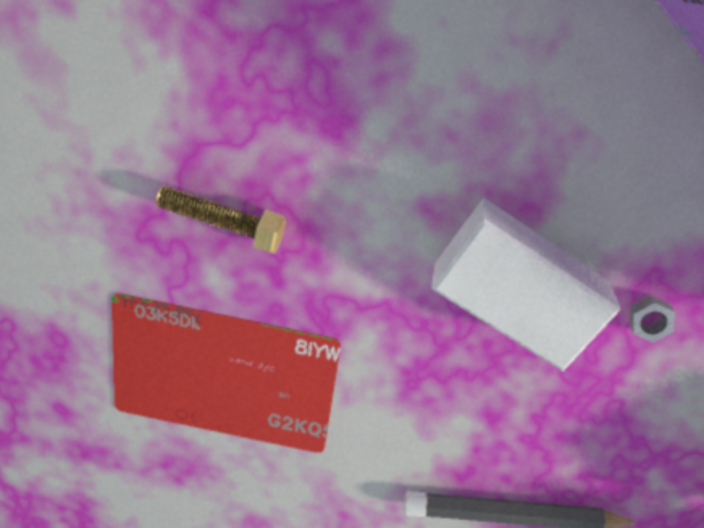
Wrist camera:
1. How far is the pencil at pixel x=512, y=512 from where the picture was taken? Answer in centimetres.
24.8 cm.
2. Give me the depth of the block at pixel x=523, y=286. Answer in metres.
0.195 m.
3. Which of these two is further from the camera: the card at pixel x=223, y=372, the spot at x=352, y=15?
The card at pixel x=223, y=372.
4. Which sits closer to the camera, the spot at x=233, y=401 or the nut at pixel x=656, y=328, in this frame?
The nut at pixel x=656, y=328.
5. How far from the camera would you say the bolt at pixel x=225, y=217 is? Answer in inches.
8.6 in.
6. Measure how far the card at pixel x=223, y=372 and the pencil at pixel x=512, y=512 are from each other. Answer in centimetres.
12.4 cm.
